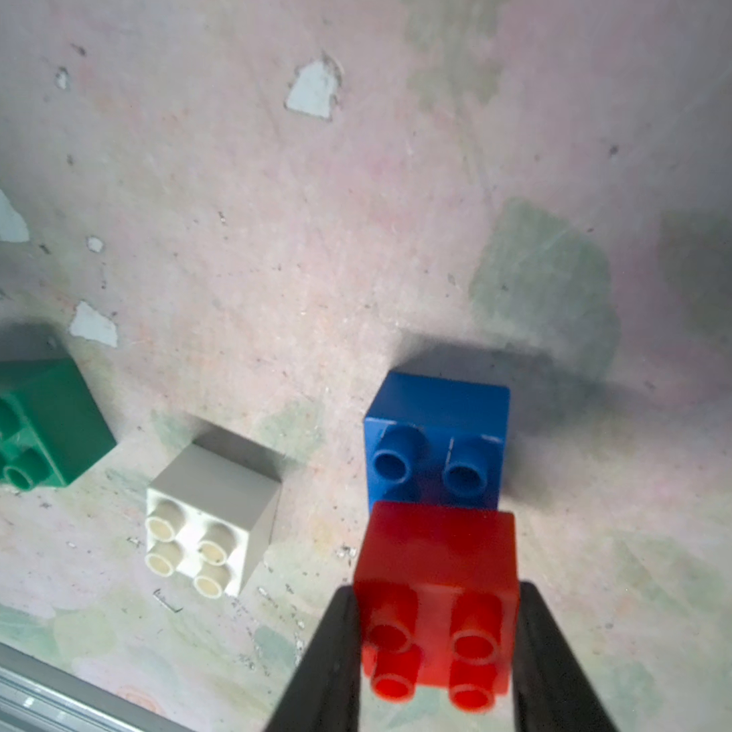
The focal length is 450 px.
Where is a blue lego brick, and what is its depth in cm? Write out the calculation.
Location: (434, 420)
Endpoints: (364, 439), (503, 451)
Size in the image = sqrt((503 - 364)^2 + (451 - 439)^2) = 140 px
Physical size ≈ 3.1 cm
Depth = focal length * physical size / size in the image = 450 * 3.1 / 140 = 10.0 cm
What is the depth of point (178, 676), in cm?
21.7
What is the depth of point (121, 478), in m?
0.162
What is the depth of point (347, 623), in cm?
8.1
